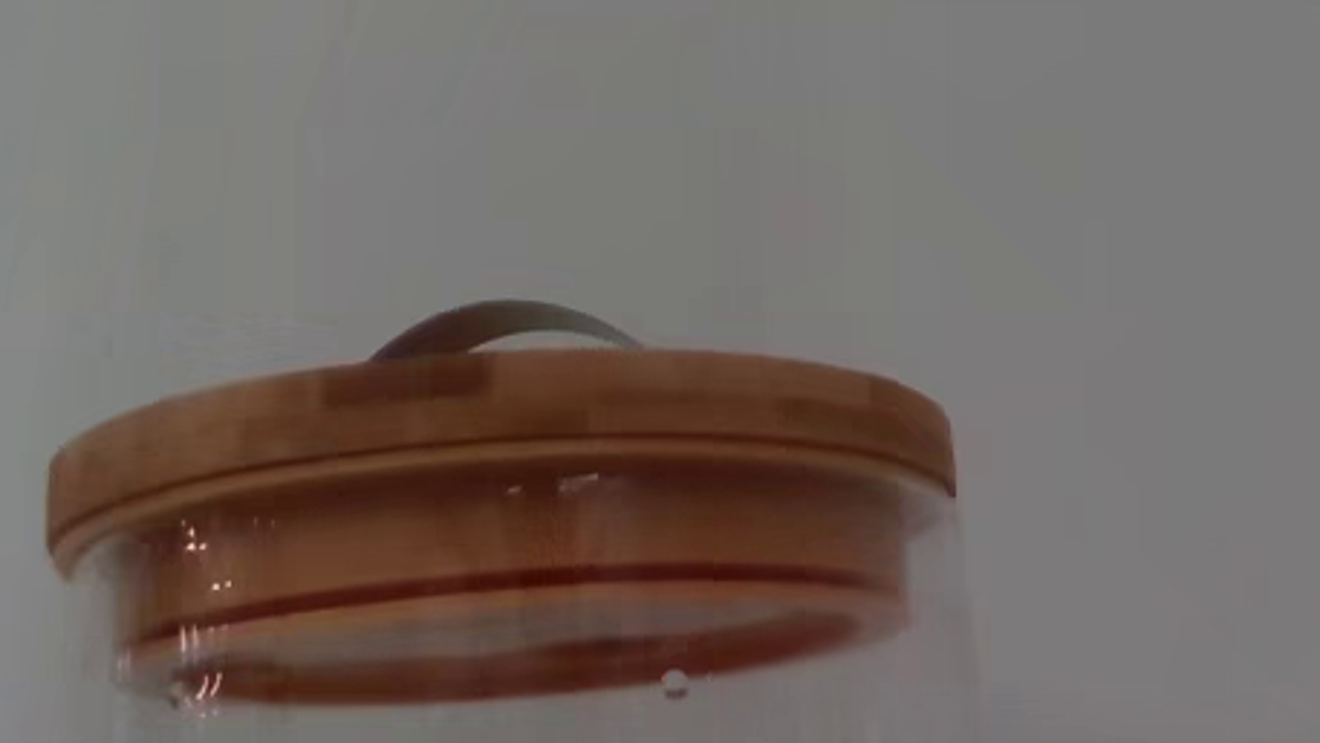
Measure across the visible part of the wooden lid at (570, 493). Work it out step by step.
True span ≈ 14.2 cm
Opposite edges: (47, 532), (952, 465)
Apparent span = √((952 - 47)² + (532 - 465)²) = 907 px
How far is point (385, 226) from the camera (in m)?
0.455
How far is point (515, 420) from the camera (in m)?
0.242
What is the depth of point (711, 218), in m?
0.422
